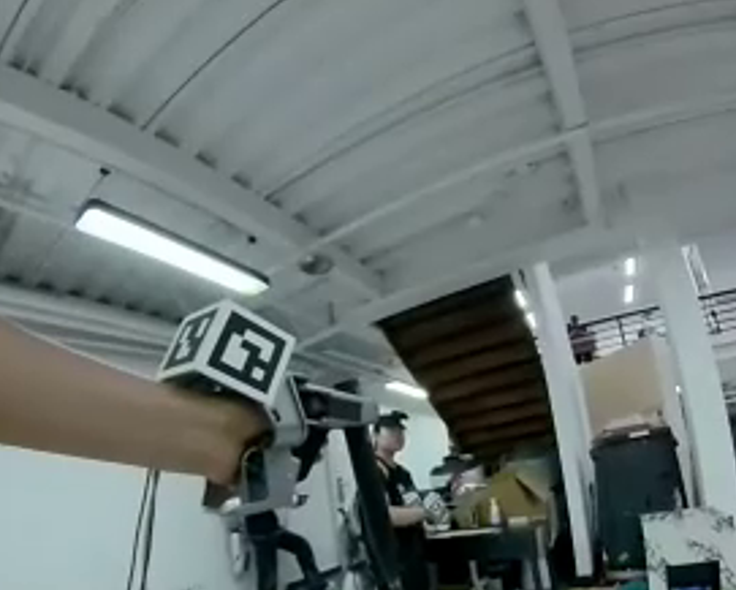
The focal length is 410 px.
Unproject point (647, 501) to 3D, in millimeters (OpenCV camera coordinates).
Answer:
(1828, 1194, 2072)

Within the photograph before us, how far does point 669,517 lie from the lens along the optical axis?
5.483 feet

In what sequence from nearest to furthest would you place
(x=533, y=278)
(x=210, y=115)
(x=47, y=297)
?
(x=210, y=115)
(x=47, y=297)
(x=533, y=278)

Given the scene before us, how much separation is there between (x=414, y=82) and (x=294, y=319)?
2372mm

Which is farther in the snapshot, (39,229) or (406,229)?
(406,229)

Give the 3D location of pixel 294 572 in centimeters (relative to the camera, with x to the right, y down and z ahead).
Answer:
(-79.6, 270.9, 344.1)

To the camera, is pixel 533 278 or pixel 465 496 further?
pixel 533 278

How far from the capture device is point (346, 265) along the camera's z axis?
3092mm

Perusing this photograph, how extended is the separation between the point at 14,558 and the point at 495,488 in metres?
3.21

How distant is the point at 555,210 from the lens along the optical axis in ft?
9.46

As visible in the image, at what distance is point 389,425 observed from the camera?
6.904ft

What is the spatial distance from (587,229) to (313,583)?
12.679ft

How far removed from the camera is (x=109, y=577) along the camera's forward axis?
2160mm

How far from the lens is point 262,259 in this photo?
10.065 ft

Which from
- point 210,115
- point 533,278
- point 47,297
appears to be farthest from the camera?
point 533,278

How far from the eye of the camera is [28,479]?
6.932ft

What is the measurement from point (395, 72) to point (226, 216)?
1.14 m

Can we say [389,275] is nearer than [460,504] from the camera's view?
No

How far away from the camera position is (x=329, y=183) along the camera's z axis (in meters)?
2.51

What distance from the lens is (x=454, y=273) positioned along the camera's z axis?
3.13 m

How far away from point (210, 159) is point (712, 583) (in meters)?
3.31

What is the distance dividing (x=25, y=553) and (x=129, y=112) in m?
2.58

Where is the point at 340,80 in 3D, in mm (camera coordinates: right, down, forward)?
(-123, -969, 1905)
